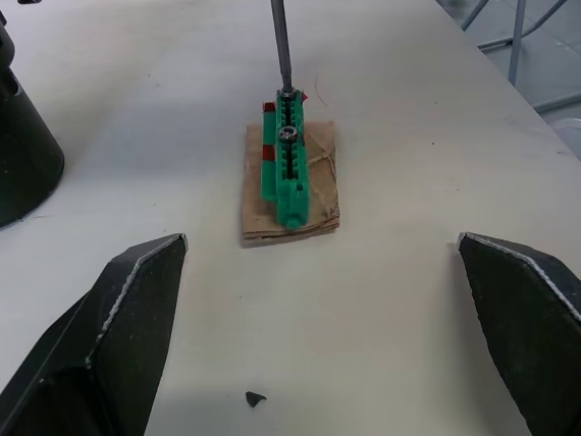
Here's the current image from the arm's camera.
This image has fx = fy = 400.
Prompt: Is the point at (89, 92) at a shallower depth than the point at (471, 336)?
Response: no

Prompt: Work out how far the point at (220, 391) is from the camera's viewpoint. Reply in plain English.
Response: The distance between the lens and the point at (220, 391) is 8.4 centimeters.

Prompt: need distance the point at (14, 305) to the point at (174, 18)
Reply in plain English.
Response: The vector from the point at (14, 305) to the point at (174, 18) has a length of 15.8 centimeters.

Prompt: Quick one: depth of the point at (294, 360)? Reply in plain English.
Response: In this image, the depth of the point at (294, 360) is roughly 8.8 centimeters.

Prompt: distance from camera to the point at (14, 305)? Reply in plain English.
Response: Looking through the camera, the point at (14, 305) is about 10.2 centimeters away.

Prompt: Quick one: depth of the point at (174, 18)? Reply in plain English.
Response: The distance from the camera to the point at (174, 18) comes out to 20.2 centimeters.

